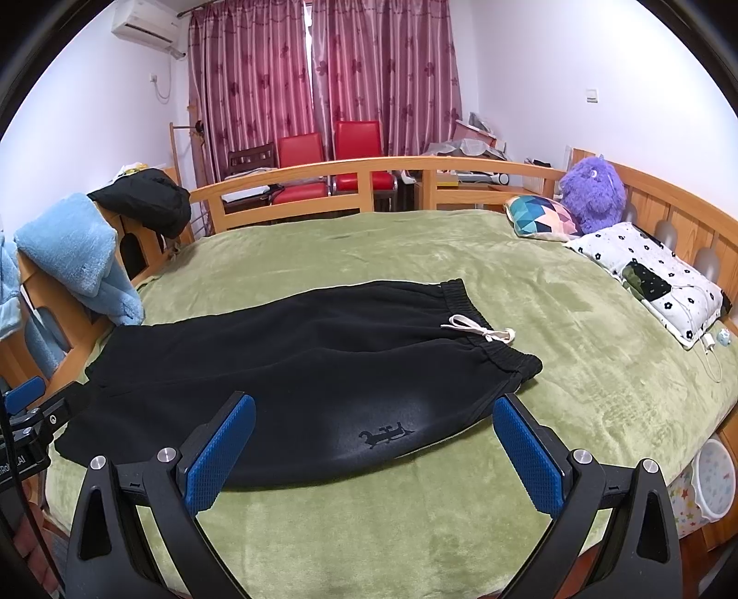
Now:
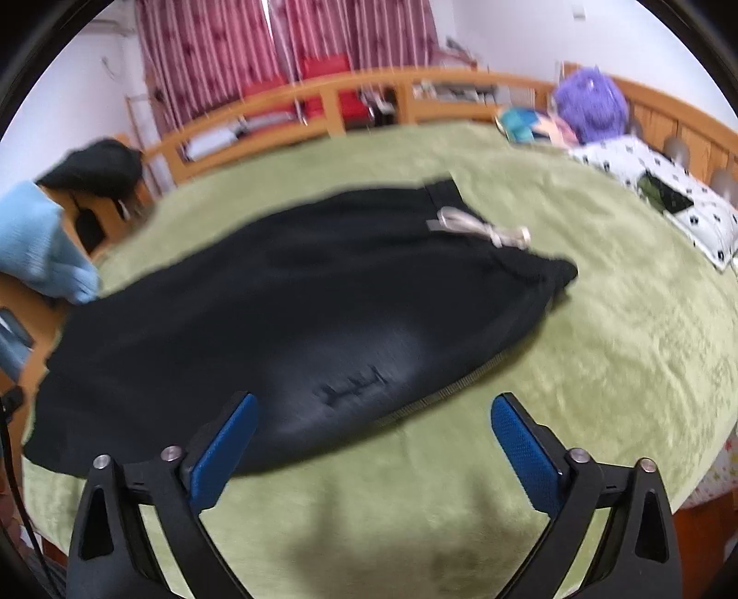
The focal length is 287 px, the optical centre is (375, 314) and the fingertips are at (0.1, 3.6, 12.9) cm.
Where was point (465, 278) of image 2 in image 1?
[463, 367]
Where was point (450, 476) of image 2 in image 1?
[443, 490]
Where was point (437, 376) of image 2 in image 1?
[440, 431]
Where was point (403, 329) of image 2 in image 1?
[418, 399]
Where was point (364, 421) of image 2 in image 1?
[392, 454]
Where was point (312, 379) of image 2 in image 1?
[356, 427]
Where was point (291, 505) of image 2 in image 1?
[342, 505]
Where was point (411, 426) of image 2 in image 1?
[420, 459]
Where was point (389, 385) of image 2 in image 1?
[409, 434]
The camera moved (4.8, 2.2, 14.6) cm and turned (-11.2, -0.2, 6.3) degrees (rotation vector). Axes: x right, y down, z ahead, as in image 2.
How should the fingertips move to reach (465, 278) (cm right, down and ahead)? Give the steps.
Match in image 1: (463, 367)
Lens distortion: too large to triangulate
Estimated depth ~ 29.6 cm
Right of the camera ~ 9.7 cm
Down from the camera ~ -3.8 cm
Offset = (right, down, depth) - fingertips = (9.7, -3.8, 29.6) - (0.1, 3.6, 12.9) = (9.6, -7.4, 16.7) cm
Between the fingers? no
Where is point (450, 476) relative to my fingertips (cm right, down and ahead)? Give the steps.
Match in image 1: (443, 490)
Lens distortion: too large to triangulate
Estimated depth ~ 18.6 cm
Right of the camera ~ 5.7 cm
Down from the camera ~ 12.3 cm
Offset = (right, down, depth) - fingertips = (5.7, 12.3, 18.6) - (0.1, 3.6, 12.9) = (5.6, 8.7, 5.7) cm
Between the fingers? no
